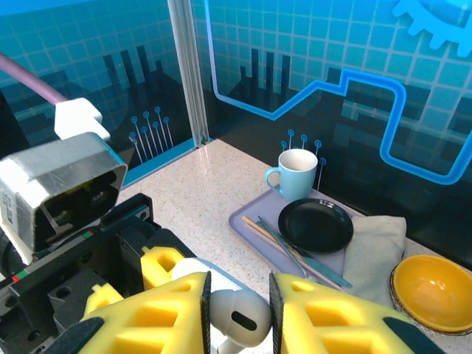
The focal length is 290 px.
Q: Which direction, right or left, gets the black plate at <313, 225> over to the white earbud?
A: Left
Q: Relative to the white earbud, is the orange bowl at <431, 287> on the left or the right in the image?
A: Right
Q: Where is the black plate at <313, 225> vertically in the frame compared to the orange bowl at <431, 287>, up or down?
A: Up
